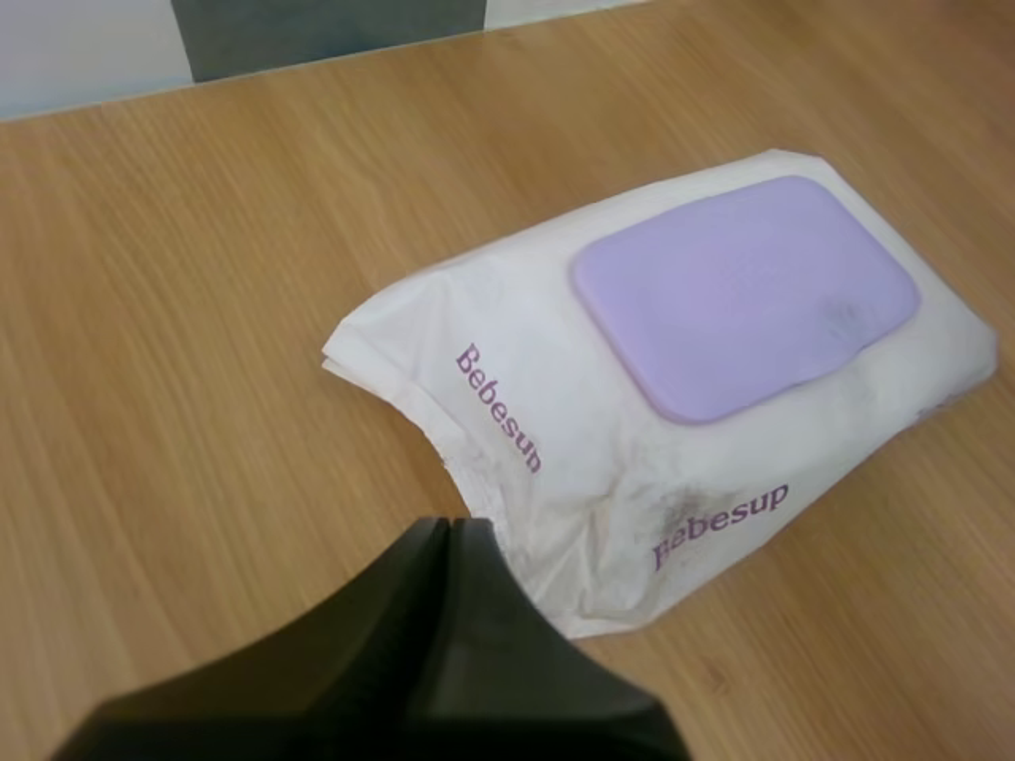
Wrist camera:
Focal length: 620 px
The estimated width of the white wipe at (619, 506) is 12.1 cm.
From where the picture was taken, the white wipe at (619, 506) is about 16.4 cm away.
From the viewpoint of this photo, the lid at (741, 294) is 18.9 cm away.
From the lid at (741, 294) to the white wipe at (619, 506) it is 7.7 cm.
